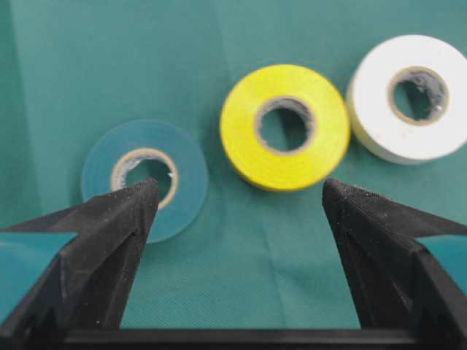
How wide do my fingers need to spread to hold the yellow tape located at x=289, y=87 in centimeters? 7.4 cm
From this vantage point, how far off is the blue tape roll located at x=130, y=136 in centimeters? 26.8 cm
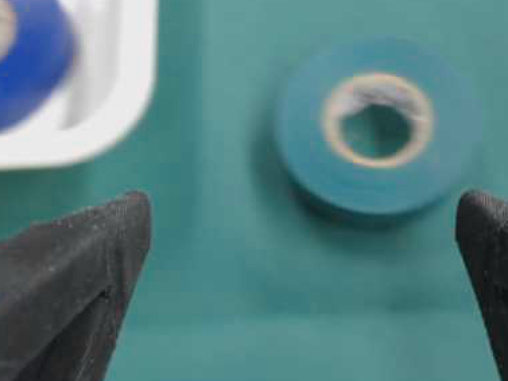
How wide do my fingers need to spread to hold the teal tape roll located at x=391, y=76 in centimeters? 7.0 cm
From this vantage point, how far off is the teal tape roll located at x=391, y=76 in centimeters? 31.8 cm
